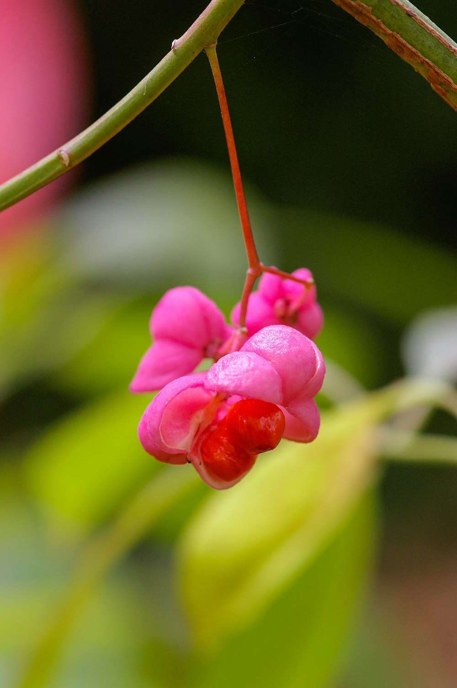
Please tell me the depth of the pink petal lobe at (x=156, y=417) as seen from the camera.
8.8 cm.

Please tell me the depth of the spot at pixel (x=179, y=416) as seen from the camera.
9.1 cm.

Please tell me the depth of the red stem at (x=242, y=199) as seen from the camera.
9.4 cm.

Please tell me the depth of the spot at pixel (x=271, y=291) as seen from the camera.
10.6 cm.

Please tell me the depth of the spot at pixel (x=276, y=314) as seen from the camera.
10.6 cm.

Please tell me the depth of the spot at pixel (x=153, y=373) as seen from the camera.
10.3 cm.

